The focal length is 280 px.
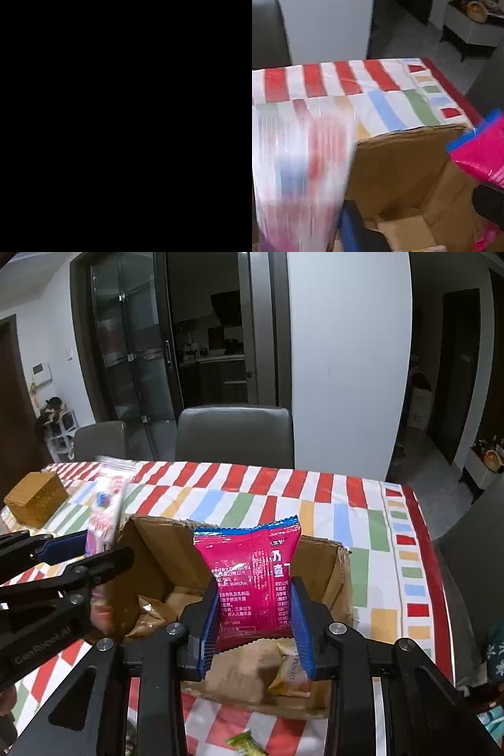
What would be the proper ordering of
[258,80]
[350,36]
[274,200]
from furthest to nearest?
[350,36], [258,80], [274,200]

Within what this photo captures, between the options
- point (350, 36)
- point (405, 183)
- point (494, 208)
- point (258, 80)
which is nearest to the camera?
point (494, 208)

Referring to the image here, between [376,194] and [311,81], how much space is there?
30.3 centimetres

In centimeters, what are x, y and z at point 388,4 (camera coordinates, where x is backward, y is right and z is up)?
(-310.5, 18.8, 140.0)

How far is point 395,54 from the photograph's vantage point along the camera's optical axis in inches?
87.28

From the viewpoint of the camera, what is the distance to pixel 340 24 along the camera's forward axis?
1332 millimetres

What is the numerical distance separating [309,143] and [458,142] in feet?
0.26

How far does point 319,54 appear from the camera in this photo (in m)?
1.40

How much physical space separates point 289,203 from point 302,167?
1.5 cm

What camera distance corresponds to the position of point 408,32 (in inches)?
101.52

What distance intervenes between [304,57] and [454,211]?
1.26 meters

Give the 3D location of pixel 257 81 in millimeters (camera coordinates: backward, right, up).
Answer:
(-486, -221, 86)

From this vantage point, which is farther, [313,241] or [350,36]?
[350,36]

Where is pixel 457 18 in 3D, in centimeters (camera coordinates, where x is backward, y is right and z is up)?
(-224.4, 72.9, 90.1)

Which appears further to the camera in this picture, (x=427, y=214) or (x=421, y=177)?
(x=427, y=214)

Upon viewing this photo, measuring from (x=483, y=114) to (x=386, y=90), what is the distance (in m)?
0.43

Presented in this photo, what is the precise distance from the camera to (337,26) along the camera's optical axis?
1.33 metres

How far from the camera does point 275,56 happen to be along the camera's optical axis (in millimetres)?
602

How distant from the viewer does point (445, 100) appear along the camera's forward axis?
552 mm

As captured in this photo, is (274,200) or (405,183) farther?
(405,183)

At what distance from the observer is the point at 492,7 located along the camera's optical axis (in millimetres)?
2176

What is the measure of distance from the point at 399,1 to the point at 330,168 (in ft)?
11.36

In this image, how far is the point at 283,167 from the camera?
0.311 feet
